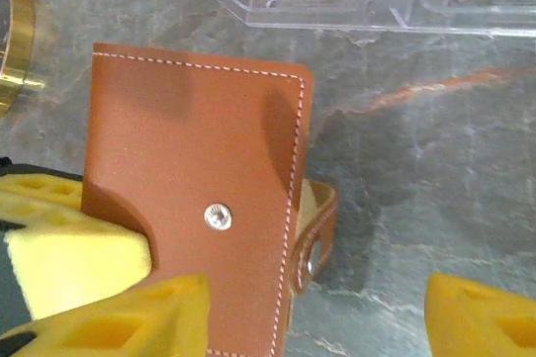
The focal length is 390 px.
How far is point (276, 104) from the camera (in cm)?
12.3
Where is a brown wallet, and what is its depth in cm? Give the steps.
Position in the image: (198, 135)
Edges: (83, 194), (333, 220)
Apparent size = sqrt((333 - 83)^2 + (220 - 194)^2) = 251 px
Real size ≈ 8.9 cm
Depth = focal length * real size / apparent size = 390 * 8.9 / 251 = 13.8 cm
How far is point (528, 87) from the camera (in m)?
0.133
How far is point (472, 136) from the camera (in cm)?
14.2
